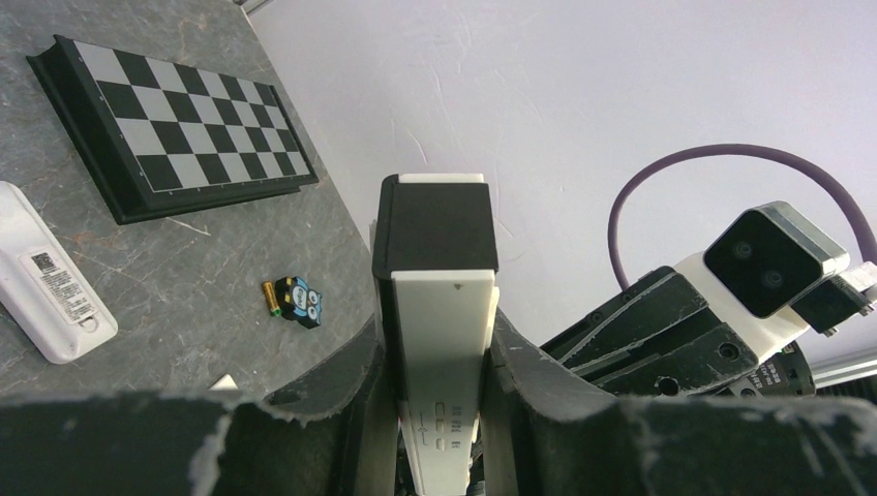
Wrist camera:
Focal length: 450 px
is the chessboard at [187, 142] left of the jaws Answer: yes
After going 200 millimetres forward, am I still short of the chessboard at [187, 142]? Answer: yes
